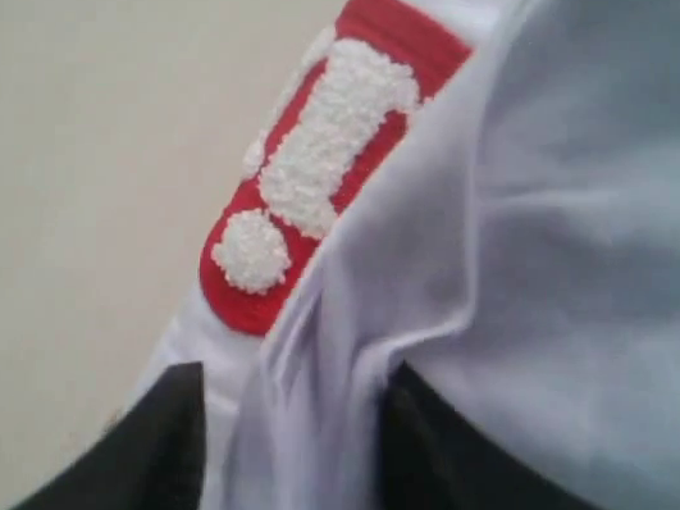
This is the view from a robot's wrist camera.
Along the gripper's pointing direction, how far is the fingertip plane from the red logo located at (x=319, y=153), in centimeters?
5.3 centimeters

